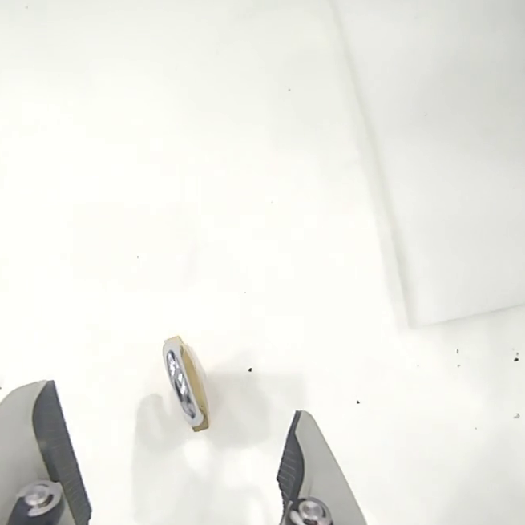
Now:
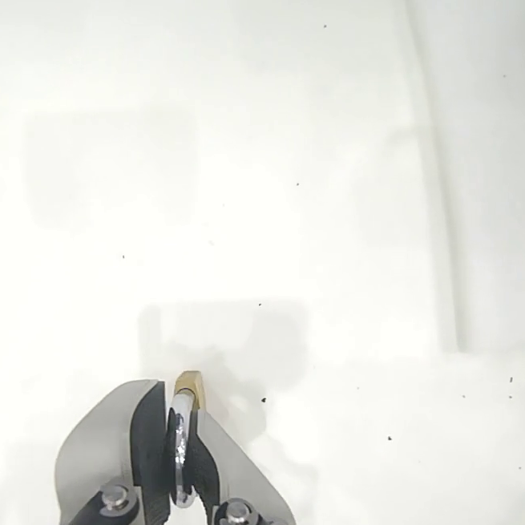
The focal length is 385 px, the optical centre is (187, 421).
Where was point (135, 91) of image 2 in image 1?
[146, 139]
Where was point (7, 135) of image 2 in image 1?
[50, 171]
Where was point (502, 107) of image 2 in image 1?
[428, 140]
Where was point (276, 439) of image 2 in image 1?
[261, 405]
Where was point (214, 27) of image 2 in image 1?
[205, 93]
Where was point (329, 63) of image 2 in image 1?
[291, 116]
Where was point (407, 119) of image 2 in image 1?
[352, 153]
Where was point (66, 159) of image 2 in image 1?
[93, 187]
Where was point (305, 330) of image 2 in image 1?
[281, 313]
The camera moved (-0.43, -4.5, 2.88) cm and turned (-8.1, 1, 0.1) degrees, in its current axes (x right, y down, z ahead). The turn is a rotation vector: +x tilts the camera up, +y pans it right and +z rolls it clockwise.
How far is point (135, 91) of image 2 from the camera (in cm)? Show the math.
Match in image 1: (146, 139)
Lens distortion: too large to triangulate
Estimated depth ≈ 14.4 cm
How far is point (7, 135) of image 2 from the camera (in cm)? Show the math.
Match in image 1: (50, 171)
Lens distortion: too large to triangulate
Estimated depth ≈ 15.1 cm
